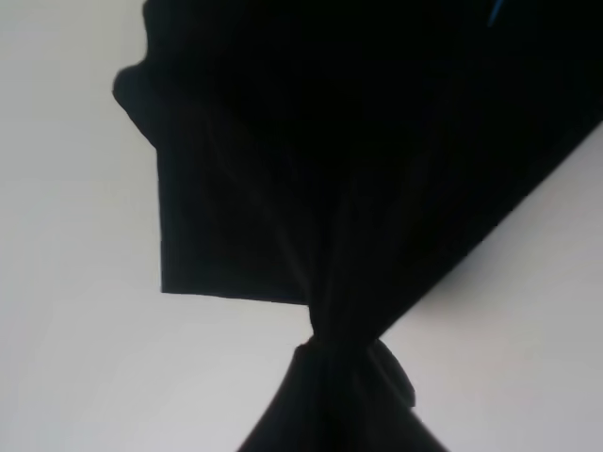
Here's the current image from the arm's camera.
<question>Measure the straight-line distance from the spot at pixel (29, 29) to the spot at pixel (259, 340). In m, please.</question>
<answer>0.238 m</answer>
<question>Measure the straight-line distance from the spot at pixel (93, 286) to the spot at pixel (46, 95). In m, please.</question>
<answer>0.121 m</answer>
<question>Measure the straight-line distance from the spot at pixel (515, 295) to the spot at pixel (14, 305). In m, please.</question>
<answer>0.315 m</answer>
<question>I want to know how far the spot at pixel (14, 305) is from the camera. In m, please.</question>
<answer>0.384 m</answer>
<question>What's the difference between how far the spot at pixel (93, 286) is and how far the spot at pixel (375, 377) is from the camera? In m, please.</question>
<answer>0.255 m</answer>
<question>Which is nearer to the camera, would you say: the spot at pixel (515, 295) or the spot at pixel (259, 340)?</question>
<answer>The spot at pixel (515, 295)</answer>
